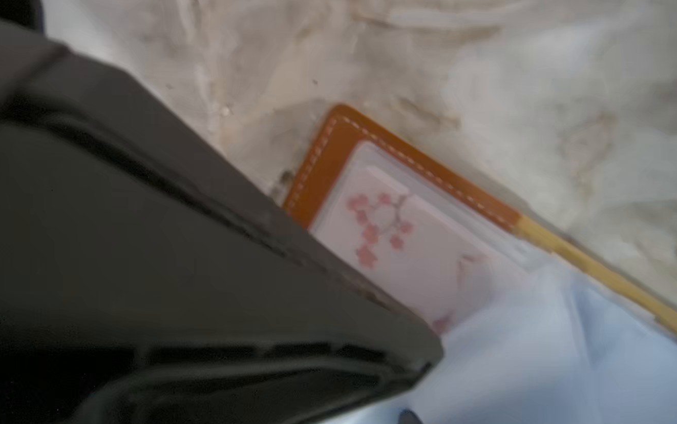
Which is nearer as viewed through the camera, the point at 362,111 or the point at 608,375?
the point at 608,375

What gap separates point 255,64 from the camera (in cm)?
12.0

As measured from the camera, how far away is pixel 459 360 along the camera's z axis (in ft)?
0.304

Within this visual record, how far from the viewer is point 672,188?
8.6cm

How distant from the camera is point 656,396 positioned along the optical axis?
8.1 centimetres

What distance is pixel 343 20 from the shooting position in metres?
0.109

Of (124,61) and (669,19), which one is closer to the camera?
(669,19)

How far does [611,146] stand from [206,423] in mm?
109

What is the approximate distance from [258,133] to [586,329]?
0.354 ft

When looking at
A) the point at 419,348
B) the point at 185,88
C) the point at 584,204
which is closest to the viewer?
the point at 419,348

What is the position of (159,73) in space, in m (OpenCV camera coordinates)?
(-0.070, -0.050, 0.133)

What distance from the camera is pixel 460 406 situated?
0.298 feet

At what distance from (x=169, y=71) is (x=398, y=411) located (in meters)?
0.137

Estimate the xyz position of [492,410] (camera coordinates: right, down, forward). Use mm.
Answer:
(39, 48, 88)

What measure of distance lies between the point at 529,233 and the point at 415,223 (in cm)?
2.9

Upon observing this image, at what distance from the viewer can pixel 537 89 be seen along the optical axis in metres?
0.094

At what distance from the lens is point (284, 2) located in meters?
0.115

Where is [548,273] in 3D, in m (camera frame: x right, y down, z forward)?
(0.053, 0.015, 0.091)

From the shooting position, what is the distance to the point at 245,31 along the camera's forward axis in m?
0.121

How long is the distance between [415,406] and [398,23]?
0.102 meters

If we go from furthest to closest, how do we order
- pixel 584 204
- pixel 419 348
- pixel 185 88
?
pixel 185 88 > pixel 584 204 > pixel 419 348

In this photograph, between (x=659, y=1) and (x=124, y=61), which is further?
(x=124, y=61)

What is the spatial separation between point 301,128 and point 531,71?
0.066 metres
